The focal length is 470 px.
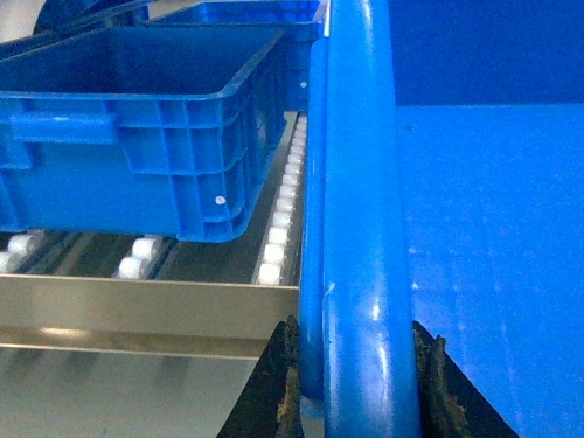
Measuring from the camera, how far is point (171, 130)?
1.472 ft

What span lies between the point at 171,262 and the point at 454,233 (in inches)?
14.14

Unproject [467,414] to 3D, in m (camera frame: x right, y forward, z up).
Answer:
(0.026, 0.068, -0.029)

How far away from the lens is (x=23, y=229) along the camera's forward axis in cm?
53.8

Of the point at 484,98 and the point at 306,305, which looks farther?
the point at 484,98

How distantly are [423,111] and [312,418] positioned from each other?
26.5 cm

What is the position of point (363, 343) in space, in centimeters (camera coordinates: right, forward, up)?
(1.2, 7.9, -2.1)

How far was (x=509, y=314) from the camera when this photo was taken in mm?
229

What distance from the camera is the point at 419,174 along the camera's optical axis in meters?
0.282

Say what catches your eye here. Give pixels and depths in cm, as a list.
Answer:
- blue box (124,134): 45.5 cm

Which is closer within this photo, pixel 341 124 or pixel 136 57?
pixel 341 124

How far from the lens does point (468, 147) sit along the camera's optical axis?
0.951ft

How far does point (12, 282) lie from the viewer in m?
0.456

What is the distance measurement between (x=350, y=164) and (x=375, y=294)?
2.9 centimetres

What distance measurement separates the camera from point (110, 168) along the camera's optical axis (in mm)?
483

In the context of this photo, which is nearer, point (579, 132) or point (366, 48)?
point (366, 48)

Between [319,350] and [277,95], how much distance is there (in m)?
0.672

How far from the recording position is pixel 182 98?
0.425 metres
